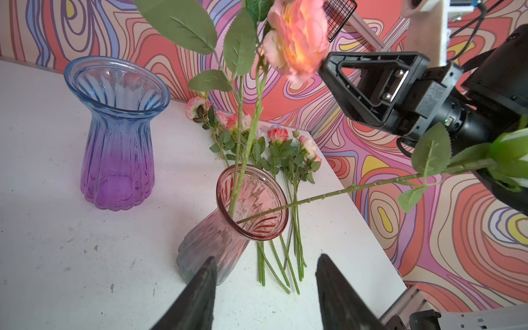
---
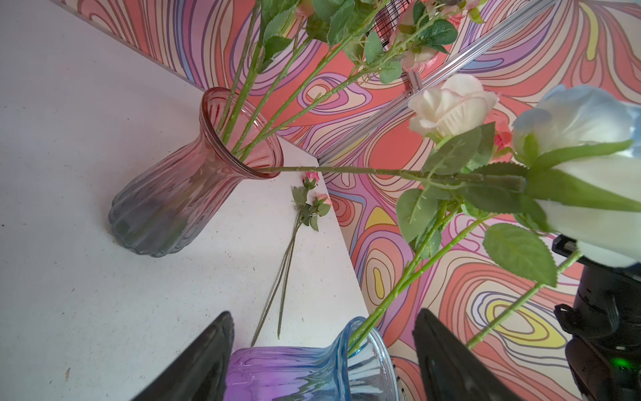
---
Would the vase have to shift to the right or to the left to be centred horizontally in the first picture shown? right
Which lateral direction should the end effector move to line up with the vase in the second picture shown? left
